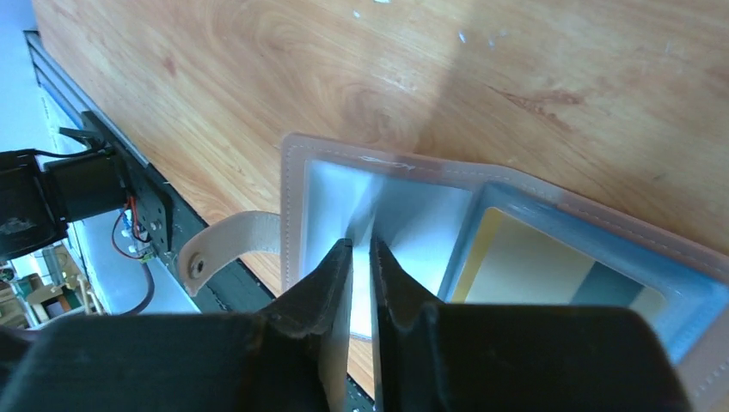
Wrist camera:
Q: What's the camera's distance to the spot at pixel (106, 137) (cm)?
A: 39.9
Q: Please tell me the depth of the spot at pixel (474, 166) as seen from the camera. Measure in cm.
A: 13.1
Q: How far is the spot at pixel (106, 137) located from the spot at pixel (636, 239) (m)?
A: 0.470
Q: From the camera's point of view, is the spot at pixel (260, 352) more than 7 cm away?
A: No.
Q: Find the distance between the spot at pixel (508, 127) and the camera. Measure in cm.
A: 12.5
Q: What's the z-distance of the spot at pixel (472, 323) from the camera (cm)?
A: 3.3
